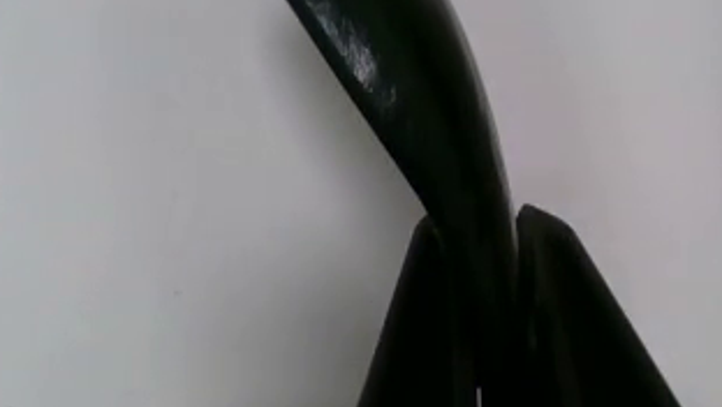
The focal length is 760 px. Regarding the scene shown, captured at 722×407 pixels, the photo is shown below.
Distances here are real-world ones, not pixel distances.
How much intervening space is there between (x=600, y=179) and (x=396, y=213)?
0.153ft

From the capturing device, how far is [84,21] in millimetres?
159

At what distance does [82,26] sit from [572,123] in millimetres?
105

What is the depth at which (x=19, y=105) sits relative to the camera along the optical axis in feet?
0.514

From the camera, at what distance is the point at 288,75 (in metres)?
0.162

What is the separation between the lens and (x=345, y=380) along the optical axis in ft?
0.512

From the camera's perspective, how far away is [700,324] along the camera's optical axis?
162 millimetres

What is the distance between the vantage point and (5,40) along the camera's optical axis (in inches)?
6.20

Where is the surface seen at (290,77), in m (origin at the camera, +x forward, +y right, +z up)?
(0.162, -0.015, 0.026)

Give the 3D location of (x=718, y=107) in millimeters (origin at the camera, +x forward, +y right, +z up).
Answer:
(167, 83, 22)

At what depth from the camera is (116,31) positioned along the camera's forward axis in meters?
0.160

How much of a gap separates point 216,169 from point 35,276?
4.1 centimetres

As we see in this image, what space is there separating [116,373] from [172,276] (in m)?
0.022

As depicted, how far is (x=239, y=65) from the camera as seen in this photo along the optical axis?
0.161m

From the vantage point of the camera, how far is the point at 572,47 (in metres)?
0.166

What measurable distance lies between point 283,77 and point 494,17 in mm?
48

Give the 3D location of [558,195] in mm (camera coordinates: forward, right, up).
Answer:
(163, 44, 2)
